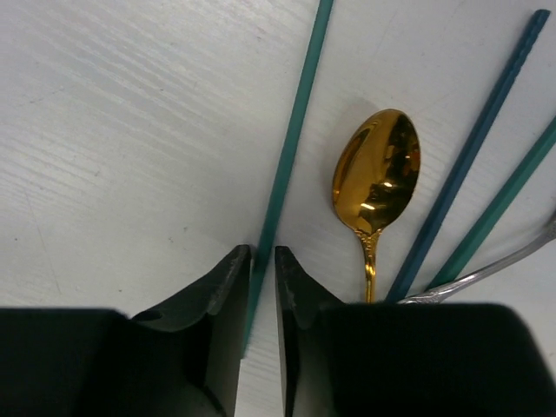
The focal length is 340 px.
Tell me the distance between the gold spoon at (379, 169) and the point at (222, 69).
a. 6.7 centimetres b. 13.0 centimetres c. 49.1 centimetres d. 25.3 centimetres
a. 6.7 centimetres
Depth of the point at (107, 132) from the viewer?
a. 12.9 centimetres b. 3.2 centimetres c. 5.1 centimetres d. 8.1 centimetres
a. 12.9 centimetres
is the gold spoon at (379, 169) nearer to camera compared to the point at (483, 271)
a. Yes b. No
a. Yes
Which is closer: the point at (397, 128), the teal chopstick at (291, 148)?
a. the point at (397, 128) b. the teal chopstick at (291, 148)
a. the point at (397, 128)
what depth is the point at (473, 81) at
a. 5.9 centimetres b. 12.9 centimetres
b. 12.9 centimetres
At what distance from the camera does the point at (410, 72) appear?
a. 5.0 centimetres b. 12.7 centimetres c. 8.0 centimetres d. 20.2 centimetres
b. 12.7 centimetres
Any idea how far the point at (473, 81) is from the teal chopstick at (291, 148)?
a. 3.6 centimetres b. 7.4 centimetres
b. 7.4 centimetres
